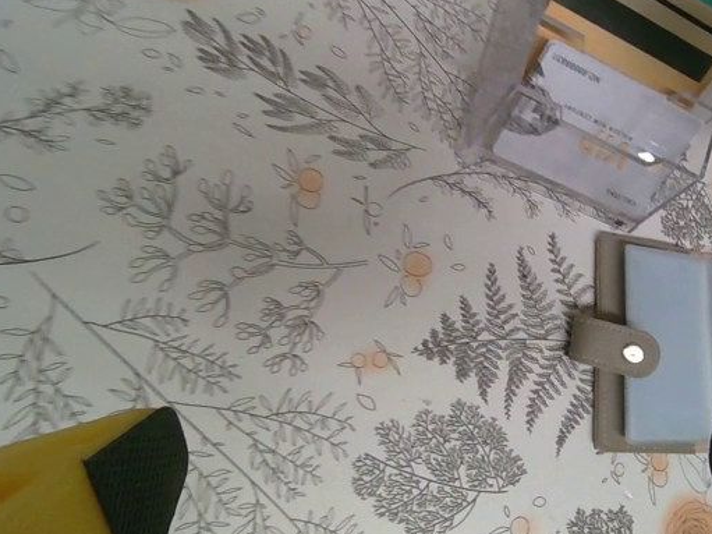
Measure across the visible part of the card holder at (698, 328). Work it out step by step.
Real size: about 10.0 cm
Opposite edges: (698, 253), (698, 452)
Size in the image = 452 - 253 = 199 px
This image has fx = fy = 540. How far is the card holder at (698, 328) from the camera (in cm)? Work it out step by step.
Distance from the camera = focal length * real size / size in the image = 540 * 10.0 / 199 = 27.1 cm
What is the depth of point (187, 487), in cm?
19.0
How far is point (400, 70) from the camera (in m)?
0.252
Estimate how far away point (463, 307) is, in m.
0.241
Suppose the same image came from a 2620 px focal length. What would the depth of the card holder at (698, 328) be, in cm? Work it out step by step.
Distance from the camera = focal length * real size / size in the image = 2620 * 10.0 / 199 = 131.7 cm
